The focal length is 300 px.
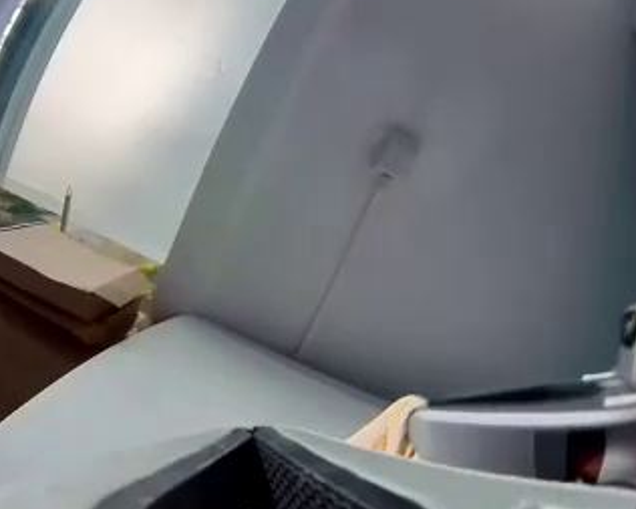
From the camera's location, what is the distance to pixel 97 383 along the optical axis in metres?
0.26

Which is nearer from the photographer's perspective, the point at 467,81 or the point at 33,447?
the point at 33,447

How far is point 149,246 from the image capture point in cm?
85.1

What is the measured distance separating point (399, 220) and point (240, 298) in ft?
1.29

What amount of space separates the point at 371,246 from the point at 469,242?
253 mm

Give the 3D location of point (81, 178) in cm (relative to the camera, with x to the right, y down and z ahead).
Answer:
(-74.8, -27.1, 78.9)

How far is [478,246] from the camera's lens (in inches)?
28.86

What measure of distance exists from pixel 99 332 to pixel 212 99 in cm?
76.4

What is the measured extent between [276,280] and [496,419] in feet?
1.87

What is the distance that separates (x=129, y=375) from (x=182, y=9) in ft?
3.63

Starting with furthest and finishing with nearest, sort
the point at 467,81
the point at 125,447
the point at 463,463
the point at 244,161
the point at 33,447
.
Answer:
1. the point at 467,81
2. the point at 244,161
3. the point at 125,447
4. the point at 33,447
5. the point at 463,463

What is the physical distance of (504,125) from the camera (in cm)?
71.9

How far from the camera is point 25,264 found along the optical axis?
316 mm

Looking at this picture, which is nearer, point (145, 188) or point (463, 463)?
point (463, 463)

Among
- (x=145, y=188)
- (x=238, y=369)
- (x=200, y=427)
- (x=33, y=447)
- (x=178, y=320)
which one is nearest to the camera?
(x=33, y=447)

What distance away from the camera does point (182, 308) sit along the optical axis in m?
0.59

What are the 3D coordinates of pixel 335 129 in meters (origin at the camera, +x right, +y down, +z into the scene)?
(0.042, -0.269, 0.647)

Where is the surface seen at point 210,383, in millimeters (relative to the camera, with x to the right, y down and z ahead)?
(-149, 184, 387)

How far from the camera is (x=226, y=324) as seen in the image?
63.1cm

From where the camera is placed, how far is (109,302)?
1.204 feet

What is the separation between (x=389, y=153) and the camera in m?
0.67

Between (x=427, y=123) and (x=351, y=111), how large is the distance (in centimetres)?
18.2

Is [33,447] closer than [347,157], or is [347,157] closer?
[33,447]
